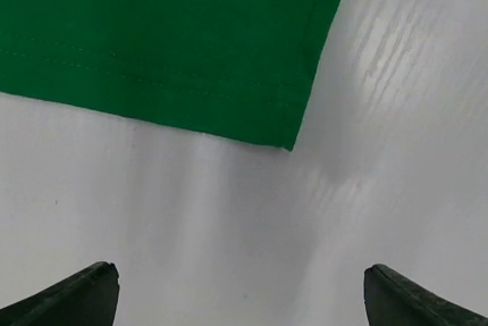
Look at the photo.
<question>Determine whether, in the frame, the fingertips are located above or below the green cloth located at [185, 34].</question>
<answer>below</answer>
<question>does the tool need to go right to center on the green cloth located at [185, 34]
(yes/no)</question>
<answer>no</answer>
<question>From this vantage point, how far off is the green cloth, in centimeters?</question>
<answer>15</answer>
